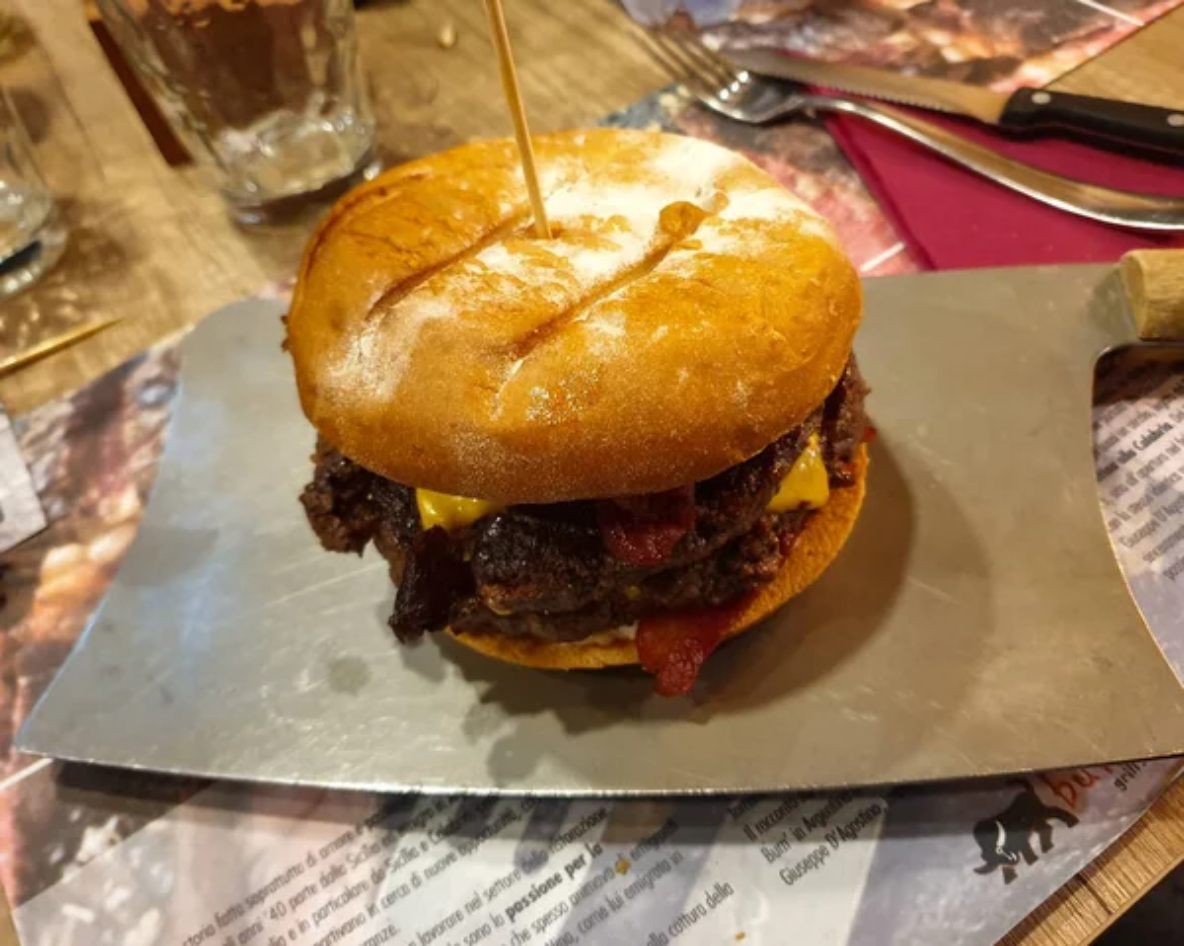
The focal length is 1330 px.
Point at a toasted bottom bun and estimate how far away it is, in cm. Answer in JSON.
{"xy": [752, 613], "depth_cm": 29.6}
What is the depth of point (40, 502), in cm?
37.5
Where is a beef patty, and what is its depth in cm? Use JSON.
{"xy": [585, 542], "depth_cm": 27.5}
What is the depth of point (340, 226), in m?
0.29
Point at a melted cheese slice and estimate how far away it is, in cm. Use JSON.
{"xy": [450, 510], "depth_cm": 28.3}
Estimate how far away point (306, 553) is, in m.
0.34
